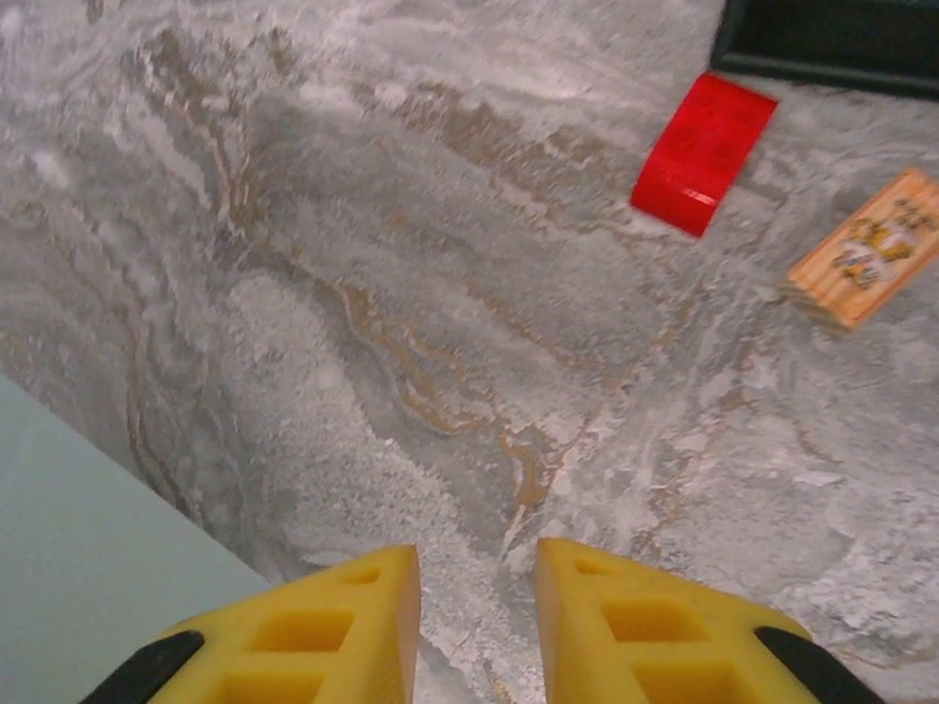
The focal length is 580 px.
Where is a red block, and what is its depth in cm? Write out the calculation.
Location: (704, 151)
Edge pixels: (661, 220), (739, 85)
Apparent size = sqrt((739 - 661)**2 + (220 - 85)**2) = 156 px
True size ~ 5.7 cm
Distance = focal length * true size / apparent size = 580 * 5.7 / 156 = 21.2 cm
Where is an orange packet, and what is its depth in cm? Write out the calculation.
Location: (866, 267)
Edge pixels: (851, 217), (906, 280)
Apparent size = sqrt((906 - 851)**2 + (280 - 217)**2) = 84 px
True size ~ 2.8 cm
Distance = focal length * true size / apparent size = 580 * 2.8 / 84 = 19.3 cm
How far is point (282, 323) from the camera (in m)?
0.253
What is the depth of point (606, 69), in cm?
25.0
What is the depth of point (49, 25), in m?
0.325
